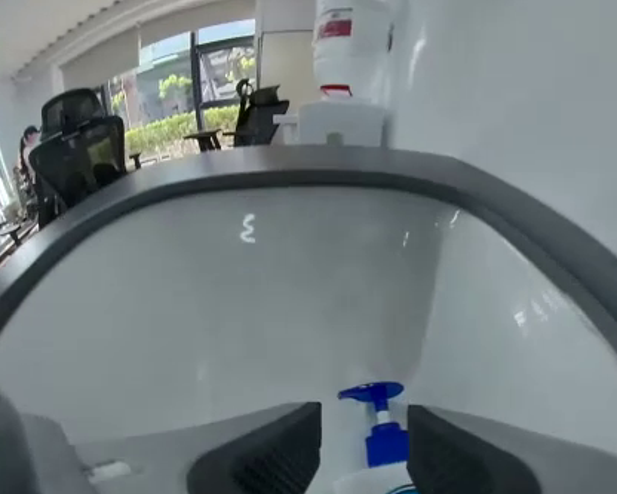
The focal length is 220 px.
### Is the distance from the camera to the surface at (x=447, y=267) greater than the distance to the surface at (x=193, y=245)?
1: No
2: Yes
1

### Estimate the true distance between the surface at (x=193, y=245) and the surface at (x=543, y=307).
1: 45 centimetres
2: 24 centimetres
2

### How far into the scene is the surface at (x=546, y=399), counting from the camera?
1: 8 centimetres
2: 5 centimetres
2

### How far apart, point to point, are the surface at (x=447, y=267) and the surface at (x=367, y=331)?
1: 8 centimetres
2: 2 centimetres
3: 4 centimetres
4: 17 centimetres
1

